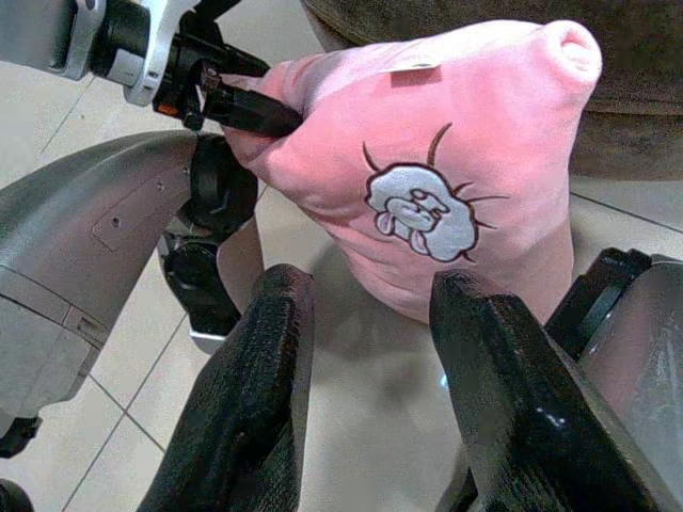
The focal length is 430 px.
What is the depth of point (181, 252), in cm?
40.3
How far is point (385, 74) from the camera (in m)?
0.247
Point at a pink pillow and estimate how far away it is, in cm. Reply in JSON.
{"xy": [430, 148], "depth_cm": 24.6}
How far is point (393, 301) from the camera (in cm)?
40.8
